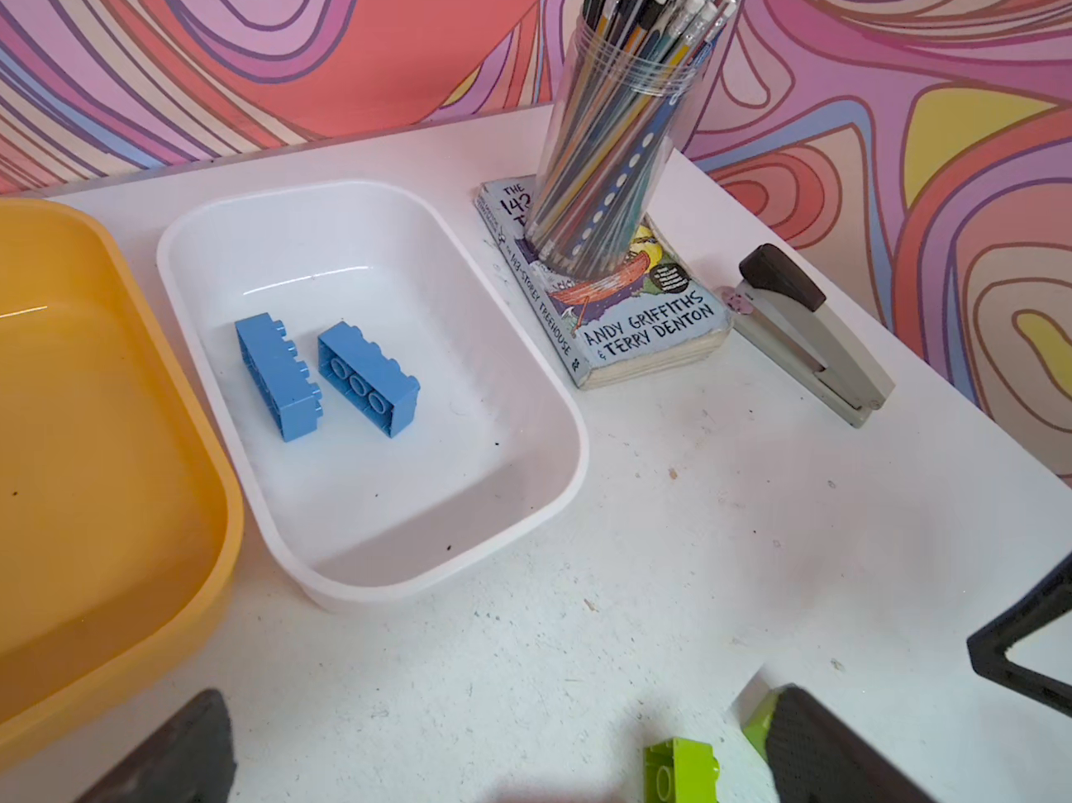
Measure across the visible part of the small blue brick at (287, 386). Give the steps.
Real size ~ 7.1 cm
Edge pixels: (251, 316), (310, 431)
Size in pixels = sqrt((310 - 251)**2 + (431 - 316)**2) = 129 px
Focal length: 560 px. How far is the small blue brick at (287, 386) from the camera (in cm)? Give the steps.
Distance from the camera = focal length * real size / size in pixels = 560 * 7.1 / 129 = 30.8 cm
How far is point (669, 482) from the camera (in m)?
0.367
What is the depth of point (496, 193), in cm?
46.4
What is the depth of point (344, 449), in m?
0.322
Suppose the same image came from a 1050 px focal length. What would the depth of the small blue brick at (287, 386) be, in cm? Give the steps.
Distance from the camera = focal length * real size / size in pixels = 1050 * 7.1 / 129 = 57.8 cm
